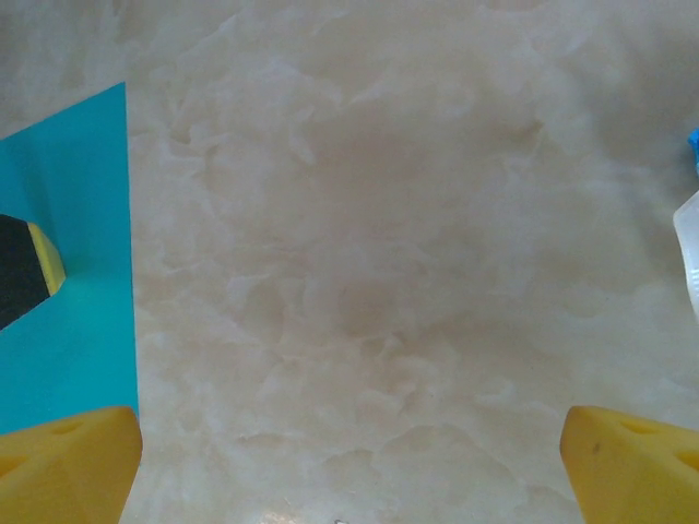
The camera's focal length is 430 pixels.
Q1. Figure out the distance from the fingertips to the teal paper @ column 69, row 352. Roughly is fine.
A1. The gap between the jaw tips and the teal paper is about 20cm.

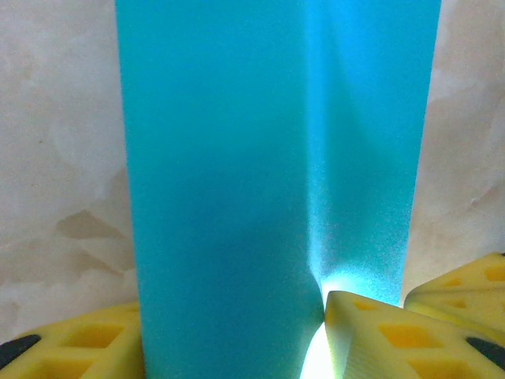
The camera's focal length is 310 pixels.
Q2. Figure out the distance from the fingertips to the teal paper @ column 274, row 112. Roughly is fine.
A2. The gap between the jaw tips and the teal paper is about 6cm.

